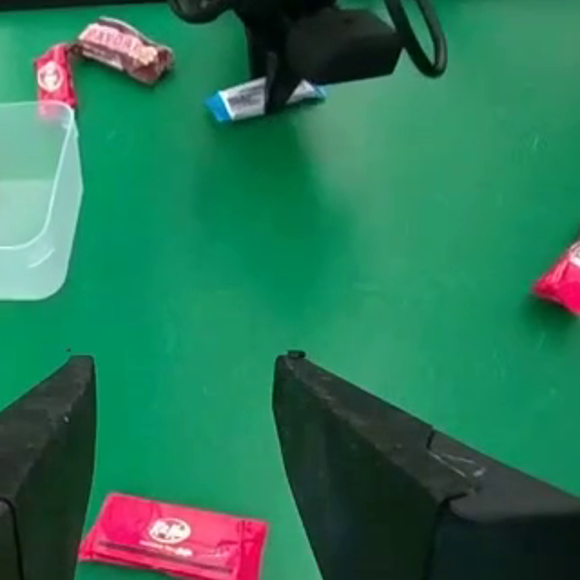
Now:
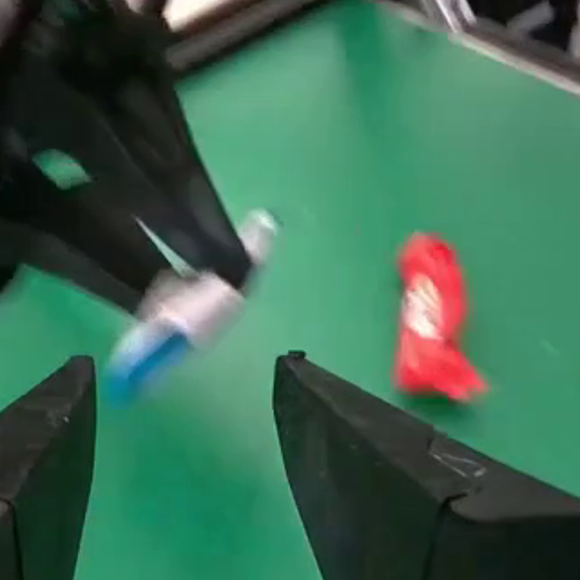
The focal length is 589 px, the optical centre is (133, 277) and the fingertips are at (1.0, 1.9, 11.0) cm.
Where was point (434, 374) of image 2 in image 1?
[566, 292]
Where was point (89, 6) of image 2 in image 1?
out of view
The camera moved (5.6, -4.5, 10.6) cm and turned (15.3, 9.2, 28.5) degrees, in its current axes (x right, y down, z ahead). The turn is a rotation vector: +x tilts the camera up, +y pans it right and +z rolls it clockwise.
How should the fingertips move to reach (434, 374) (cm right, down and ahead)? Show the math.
Match in image 1: (566, 292)
Lens distortion: small
Corrected for the turn = (566, 292) rotated by (-15.3, -9.2, -28.5) degrees = (433, 268)
Parallax in y = 268 − 374 = -106 px
Pixels from centre = 268 − 277 = -9 px
Depth = (focal length × move down − pixels from centre × move ahead) ÷ parallax = (589 × (-4.5) − (-9) × 10.6) ÷ (-106) = (-2650.5 − (-95.4)) ÷ (-106) = -2555.1 ÷ (-106) = 24.1 cm
Right of the camera = (x − centre x) × depth ÷ focal length = (434 − 133) × 24.1 ÷ 589 = 12.3 cm
Down from the camera = (y − centre y) × depth ÷ focal length = (374 − 277) × 24.1 ÷ 589 = 4.0 cm
From the fingertips = (right, down, depth) − fingertips = (12.3, 4.0, 24.1) − (1.0, 1.9, 11.0) = (11.3, 2.1, 13.1) cm
Between the fingers? no
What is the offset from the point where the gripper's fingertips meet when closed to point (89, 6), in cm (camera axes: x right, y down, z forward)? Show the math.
Match in image 1: out of view, so can't triangulate
Depth ≈ 14.4 cm
Right of the camera = (x − centre x) × depth ÷ focal length = (89 − 133) × 14.4 ÷ 589 = -1.1 cm
Down from the camera = (y − centre y) × depth ÷ focal length = (6 − 277) × 14.4 ÷ 589 = -6.6 cm
From the fingertips = (right, down, depth) − fingertips = (-1.1, -6.6, 14.4) − (1.0, 1.9, 11.0) = (-2.1, -8.5, 3.4) cm
Between the fingers? no
